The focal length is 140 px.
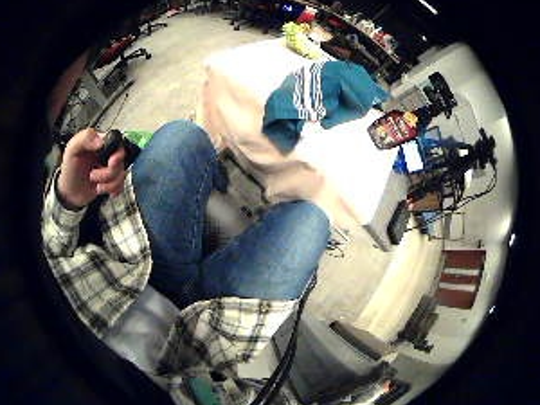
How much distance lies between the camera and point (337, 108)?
0.907 ft

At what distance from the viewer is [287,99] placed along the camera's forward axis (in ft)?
0.761

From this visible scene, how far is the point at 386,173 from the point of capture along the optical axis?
314 millimetres

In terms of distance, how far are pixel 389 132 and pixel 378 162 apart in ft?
0.334

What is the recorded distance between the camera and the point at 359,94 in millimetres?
285

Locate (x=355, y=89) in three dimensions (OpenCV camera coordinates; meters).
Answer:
(0.255, -0.338, 0.277)

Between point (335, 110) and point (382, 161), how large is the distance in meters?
0.204

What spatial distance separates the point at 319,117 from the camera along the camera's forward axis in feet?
0.843

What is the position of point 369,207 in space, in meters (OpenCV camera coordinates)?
(0.249, 0.016, 0.290)

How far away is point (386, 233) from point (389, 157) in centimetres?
23.7

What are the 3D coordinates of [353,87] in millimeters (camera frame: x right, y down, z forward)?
(249, -342, 275)

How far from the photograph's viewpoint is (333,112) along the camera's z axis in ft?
0.893

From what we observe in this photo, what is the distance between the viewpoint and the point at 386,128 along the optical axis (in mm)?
278

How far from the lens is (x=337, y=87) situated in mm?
221

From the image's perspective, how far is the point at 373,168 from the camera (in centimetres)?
30.2
